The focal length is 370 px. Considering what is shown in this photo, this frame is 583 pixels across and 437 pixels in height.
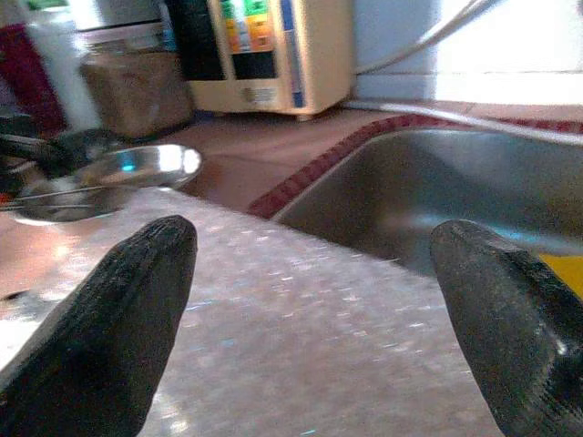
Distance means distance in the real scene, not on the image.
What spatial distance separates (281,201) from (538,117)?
30.6 cm

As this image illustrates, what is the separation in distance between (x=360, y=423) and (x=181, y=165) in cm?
30.2

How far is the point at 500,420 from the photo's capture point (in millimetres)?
70

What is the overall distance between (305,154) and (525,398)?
349 millimetres

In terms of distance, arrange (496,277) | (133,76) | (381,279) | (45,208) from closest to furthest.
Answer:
(496,277) → (381,279) → (45,208) → (133,76)

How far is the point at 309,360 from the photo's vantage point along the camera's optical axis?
5.39 inches

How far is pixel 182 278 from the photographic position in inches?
3.48

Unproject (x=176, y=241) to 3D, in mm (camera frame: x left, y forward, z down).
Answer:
(26, 85, 7)

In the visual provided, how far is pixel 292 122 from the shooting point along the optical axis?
0.496 metres

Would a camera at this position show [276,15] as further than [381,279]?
Yes

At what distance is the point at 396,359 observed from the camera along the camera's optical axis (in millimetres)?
131

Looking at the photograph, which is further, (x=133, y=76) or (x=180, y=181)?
(x=133, y=76)

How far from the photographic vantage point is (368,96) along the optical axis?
0.558 metres

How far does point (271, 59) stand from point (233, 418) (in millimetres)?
407

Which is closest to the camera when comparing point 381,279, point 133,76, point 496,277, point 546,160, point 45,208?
point 496,277

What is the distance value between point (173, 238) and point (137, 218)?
0.481 ft

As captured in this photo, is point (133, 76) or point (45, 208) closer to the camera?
point (45, 208)

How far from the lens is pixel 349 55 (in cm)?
49.9

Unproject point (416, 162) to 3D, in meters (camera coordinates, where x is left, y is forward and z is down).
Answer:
(-0.161, 0.461, -0.065)

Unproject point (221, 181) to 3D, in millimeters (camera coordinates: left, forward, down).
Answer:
(68, 364, -32)

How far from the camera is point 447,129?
432 mm

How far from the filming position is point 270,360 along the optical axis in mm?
140

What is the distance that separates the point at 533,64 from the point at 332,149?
0.872ft
